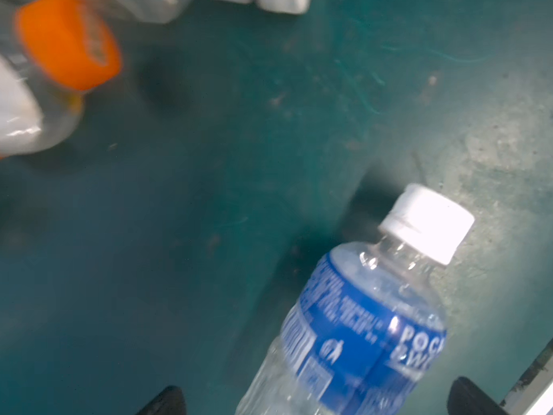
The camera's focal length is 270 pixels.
**Looking at this photo, what's the depth of the white-capped bottle seen at (347,351)? Use centimeters. Answer in JSON.**
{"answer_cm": 10.3}

**Should you shift left or right to be lined up with the white-capped bottle seen at (347,351)? Answer in JSON.**
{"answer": "right"}

**In the wrist cam view, is the white-capped bottle seen at (347,351) up or down from where the gripper points, and by how much? Use centimeters. Answer in JSON. Count down as positive.**
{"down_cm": -0.3}

